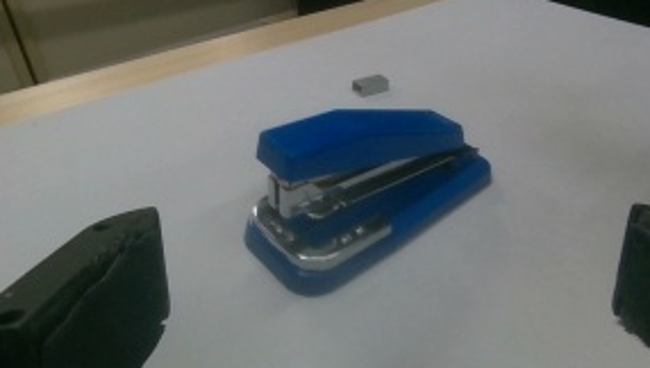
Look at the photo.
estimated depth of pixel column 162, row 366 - 7 inches
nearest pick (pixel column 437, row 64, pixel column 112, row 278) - pixel column 112, row 278
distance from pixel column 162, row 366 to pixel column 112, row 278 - 5 inches
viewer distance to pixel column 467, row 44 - 17 inches
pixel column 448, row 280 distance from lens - 8 inches
